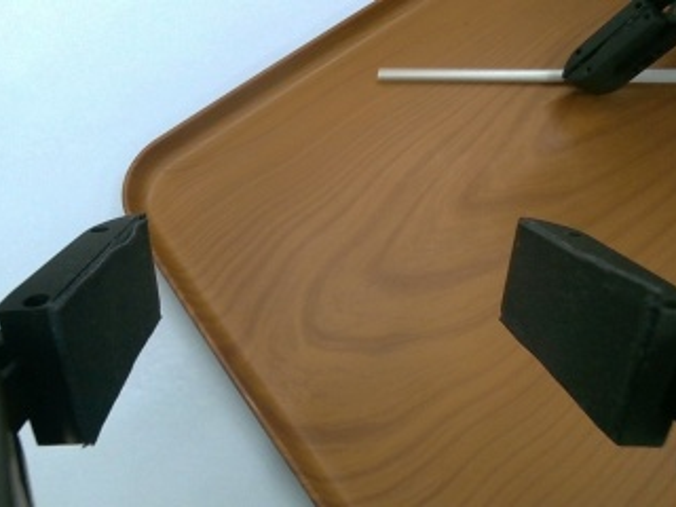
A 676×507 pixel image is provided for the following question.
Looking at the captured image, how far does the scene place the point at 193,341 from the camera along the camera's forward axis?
0.197 meters

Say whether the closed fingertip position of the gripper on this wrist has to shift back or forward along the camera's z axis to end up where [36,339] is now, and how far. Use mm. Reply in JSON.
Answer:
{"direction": "back", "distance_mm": 42}

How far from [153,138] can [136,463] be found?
164 mm

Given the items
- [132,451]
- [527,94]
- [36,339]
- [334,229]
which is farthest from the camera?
[527,94]

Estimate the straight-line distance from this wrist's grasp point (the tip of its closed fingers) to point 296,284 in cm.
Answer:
10.0

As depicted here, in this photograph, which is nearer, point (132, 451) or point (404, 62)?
point (132, 451)

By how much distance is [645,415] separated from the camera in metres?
0.078

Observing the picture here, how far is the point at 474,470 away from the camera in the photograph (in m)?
0.175

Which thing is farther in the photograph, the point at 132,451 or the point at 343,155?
the point at 343,155

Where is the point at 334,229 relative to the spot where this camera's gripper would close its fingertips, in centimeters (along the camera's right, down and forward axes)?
(0.2, -0.7, 10.8)

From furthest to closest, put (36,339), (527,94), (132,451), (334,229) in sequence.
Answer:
(527,94) > (334,229) > (132,451) > (36,339)

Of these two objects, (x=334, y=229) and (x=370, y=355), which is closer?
(x=370, y=355)

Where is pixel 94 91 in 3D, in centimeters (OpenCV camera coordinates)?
(-14.5, -9.6, 25.9)

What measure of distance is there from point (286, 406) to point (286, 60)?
18.0 cm

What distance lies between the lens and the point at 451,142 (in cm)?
23.3

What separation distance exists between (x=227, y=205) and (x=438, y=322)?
0.113 metres

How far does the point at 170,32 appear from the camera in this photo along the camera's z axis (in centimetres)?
27.7

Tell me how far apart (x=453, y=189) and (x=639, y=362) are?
0.154 metres

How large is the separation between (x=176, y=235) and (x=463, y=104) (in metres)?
0.160

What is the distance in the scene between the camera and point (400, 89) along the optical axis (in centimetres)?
24.8

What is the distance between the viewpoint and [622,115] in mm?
236

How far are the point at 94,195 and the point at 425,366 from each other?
185 millimetres

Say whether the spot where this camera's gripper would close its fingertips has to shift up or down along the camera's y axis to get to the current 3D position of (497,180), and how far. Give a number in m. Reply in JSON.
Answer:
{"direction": "up", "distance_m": 0.030}

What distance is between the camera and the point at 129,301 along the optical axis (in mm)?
88

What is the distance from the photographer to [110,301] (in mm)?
81

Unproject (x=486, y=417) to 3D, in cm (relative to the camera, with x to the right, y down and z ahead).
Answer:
(5.7, 6.3, 18.2)

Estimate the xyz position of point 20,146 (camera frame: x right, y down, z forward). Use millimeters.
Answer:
(-181, -61, 245)
